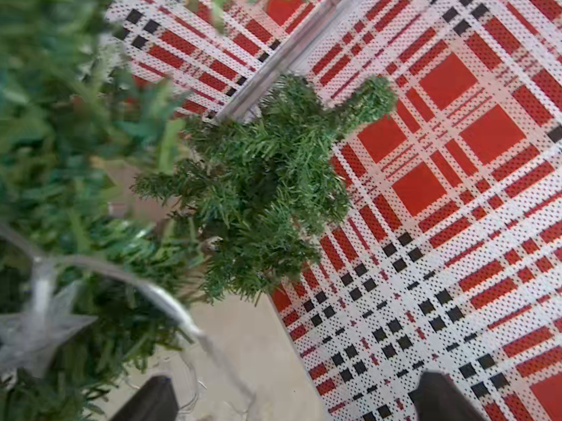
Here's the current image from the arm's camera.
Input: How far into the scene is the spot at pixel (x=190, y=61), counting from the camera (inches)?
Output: The camera is 25.4 in from the spot at pixel (x=190, y=61).
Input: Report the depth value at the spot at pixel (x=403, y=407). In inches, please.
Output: Somewhere near 24.9 in.
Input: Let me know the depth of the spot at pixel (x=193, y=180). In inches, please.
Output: Around 16.7 in.
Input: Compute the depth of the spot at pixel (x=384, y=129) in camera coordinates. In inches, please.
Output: Somewhere near 25.5 in.
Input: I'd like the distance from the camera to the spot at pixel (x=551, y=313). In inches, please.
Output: I'd say 20.5 in.
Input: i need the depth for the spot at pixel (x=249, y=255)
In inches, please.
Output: About 14.8 in from the camera.
